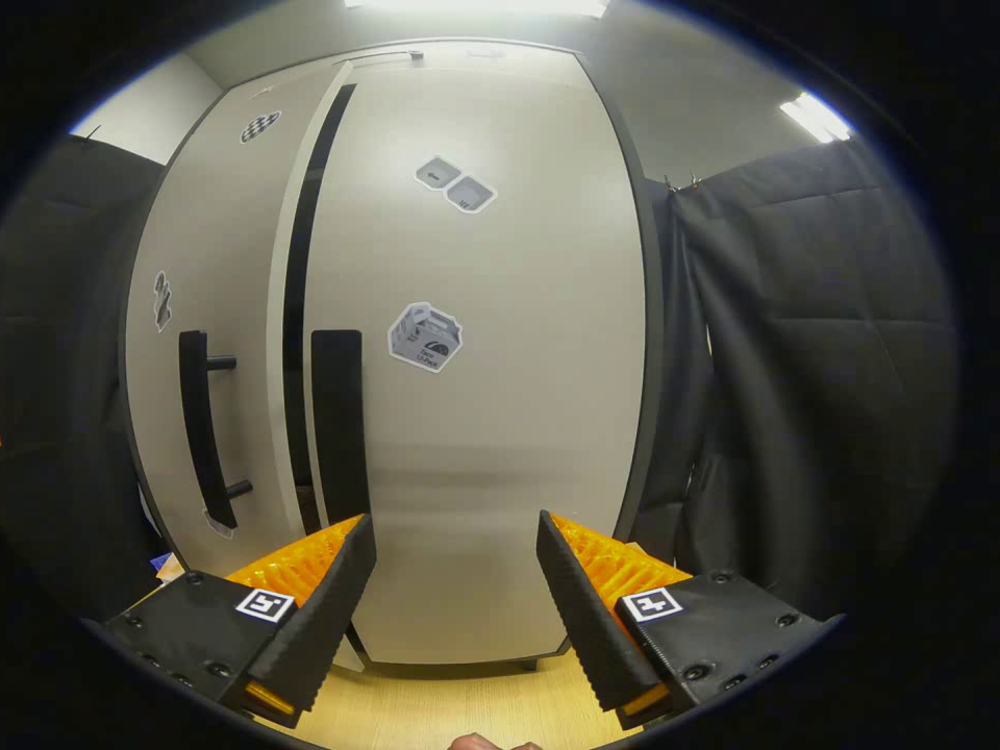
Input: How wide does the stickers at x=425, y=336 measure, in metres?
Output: Approximately 0.044 m.
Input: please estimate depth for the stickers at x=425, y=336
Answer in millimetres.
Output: Approximately 202 mm.
